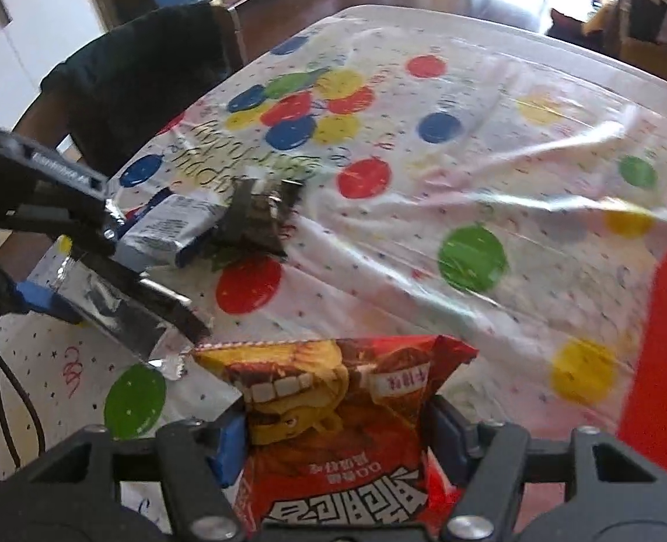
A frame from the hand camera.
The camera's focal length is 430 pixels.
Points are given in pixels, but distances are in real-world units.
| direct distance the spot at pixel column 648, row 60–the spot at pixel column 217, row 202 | 187.6cm. |
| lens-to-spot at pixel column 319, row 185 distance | 32.4cm. |
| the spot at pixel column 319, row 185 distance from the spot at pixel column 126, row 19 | 232.2cm. |
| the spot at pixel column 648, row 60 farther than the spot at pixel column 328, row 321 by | 103.0cm. |
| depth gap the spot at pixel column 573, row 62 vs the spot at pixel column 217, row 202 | 8.4cm. |
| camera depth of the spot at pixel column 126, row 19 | 187.9cm. |
